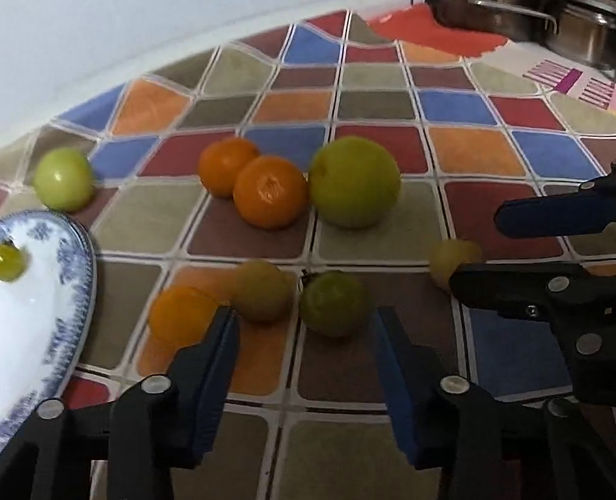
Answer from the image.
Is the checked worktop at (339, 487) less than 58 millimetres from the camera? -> no
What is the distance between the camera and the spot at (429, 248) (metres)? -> 0.191
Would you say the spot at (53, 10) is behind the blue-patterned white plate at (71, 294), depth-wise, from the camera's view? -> yes
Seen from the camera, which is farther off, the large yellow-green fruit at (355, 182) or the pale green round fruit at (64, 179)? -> pale green round fruit
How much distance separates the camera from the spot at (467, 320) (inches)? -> 6.3
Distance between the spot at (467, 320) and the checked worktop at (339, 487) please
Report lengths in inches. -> 3.7
